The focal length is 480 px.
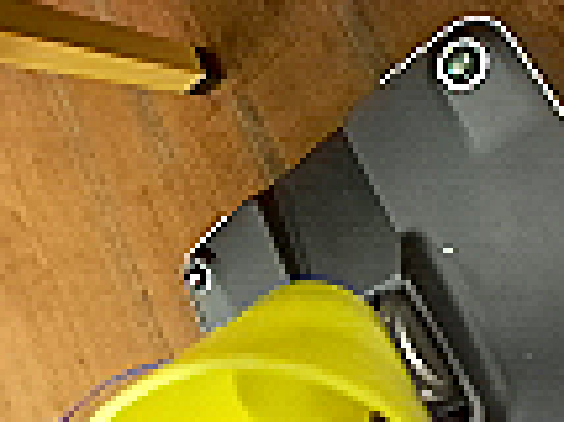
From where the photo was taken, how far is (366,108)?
0.591m

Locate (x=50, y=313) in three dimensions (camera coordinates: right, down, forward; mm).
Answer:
(-791, 356, 1741)

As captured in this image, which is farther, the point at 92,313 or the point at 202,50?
the point at 92,313

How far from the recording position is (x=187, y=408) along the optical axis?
0.433 feet

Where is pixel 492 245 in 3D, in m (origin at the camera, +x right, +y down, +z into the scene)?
(0.227, 0.037, 0.492)

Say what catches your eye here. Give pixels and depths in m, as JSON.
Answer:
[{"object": "brown wooden floor", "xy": [55, 208], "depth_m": 1.630}, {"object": "yellow plastic bowl", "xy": [276, 392], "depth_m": 0.146}]

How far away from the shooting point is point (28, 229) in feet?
5.753

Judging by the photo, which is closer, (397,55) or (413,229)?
(413,229)

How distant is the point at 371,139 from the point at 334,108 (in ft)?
1.220

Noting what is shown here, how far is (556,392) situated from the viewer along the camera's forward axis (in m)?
0.463

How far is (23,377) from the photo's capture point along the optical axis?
1.926 m

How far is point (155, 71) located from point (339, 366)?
0.961 meters

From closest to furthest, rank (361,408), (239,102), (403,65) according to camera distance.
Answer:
(361,408), (403,65), (239,102)

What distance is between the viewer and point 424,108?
0.538m

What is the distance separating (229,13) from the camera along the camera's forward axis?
42.51 inches

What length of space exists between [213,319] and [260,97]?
49.7 centimetres

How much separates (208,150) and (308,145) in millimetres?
292

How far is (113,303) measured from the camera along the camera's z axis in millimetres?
1497
